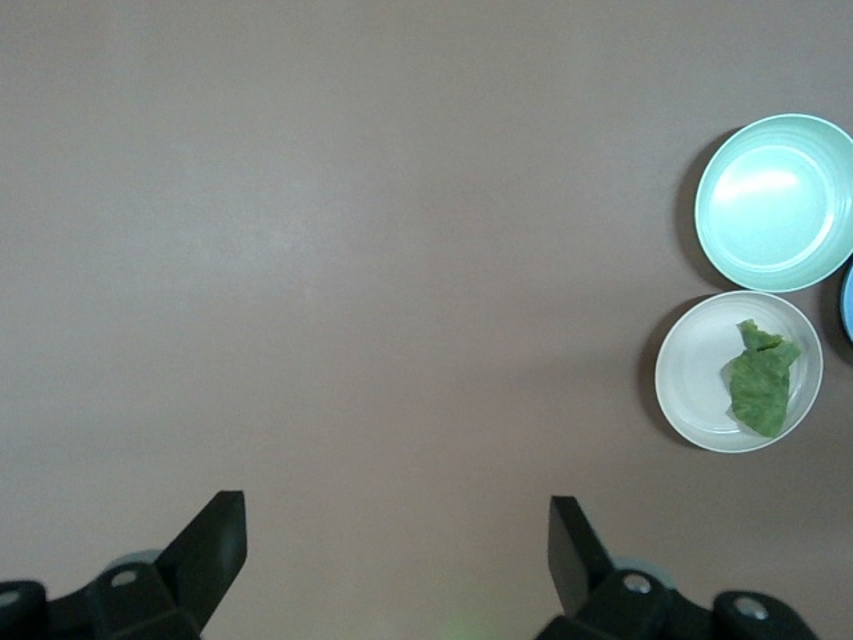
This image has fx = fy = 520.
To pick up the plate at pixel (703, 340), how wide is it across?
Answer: About 0.194 m, judging by the image.
